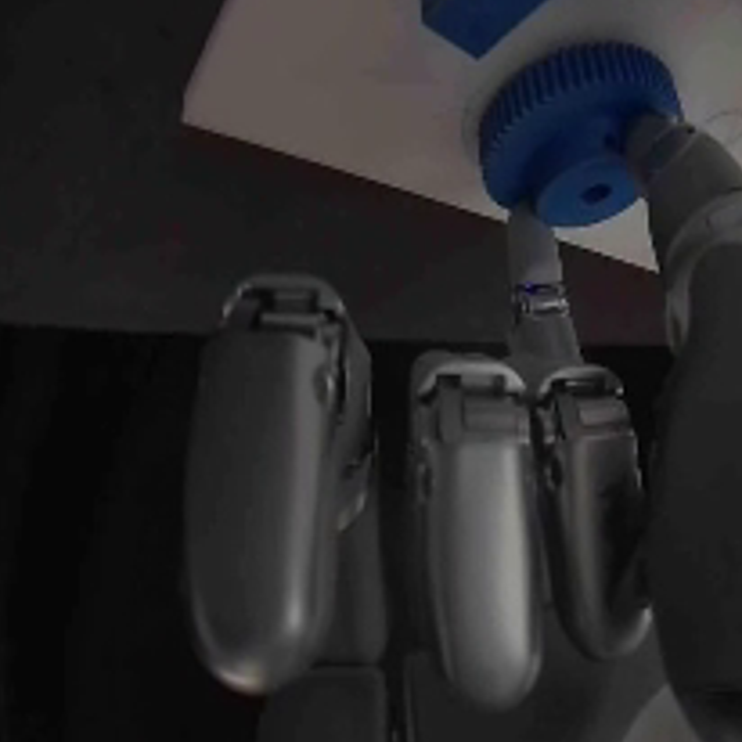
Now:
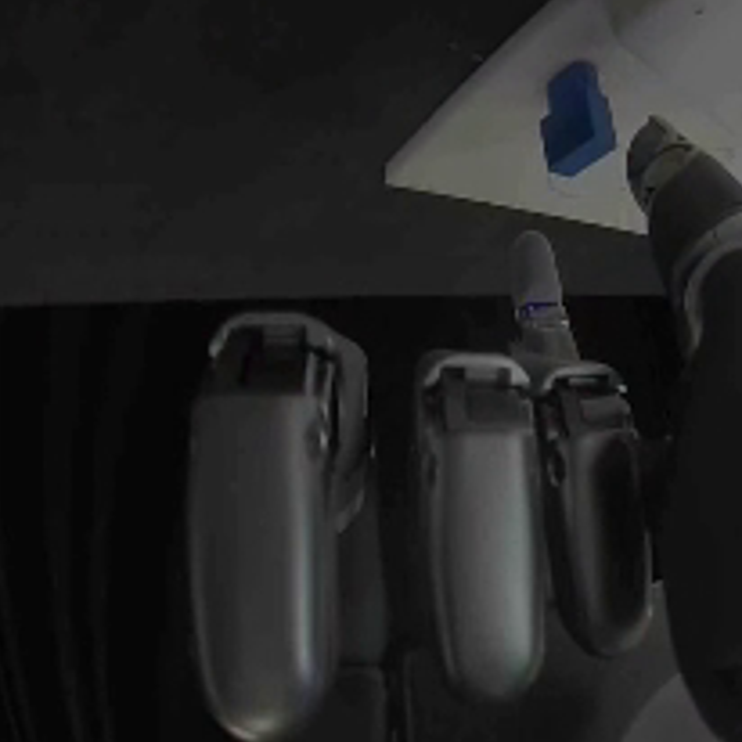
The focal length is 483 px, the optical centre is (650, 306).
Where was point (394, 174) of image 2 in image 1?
[202, 102]
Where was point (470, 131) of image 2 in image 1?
[314, 4]
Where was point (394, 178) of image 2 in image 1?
[202, 109]
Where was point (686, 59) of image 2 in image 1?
out of view
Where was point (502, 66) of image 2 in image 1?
out of view
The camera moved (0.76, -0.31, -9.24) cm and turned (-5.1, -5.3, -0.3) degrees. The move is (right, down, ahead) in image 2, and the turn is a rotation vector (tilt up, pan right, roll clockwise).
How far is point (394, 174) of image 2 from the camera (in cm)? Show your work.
Match in image 1: (202, 102)
Lens distortion: too large to triangulate
Estimated depth ≈ 17.7 cm
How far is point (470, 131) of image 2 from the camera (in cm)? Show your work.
Match in image 1: (314, 4)
Lens distortion: too large to triangulate
Estimated depth ≈ 17.0 cm
